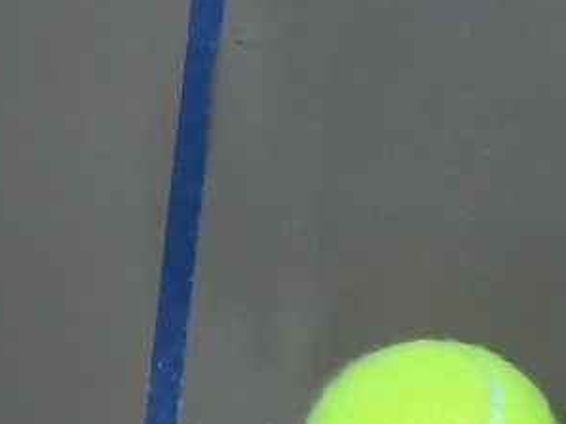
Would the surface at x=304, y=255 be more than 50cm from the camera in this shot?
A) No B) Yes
A) No
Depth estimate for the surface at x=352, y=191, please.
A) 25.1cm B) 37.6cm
A) 25.1cm
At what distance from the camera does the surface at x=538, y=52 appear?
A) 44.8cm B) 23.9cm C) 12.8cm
B) 23.9cm
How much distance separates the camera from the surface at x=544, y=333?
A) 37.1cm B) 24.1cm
B) 24.1cm
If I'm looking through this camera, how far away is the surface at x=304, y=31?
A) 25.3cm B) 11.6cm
A) 25.3cm
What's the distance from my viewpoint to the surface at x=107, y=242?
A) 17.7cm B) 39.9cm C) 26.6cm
C) 26.6cm
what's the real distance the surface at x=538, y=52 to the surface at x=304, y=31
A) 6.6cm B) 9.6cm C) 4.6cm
A) 6.6cm
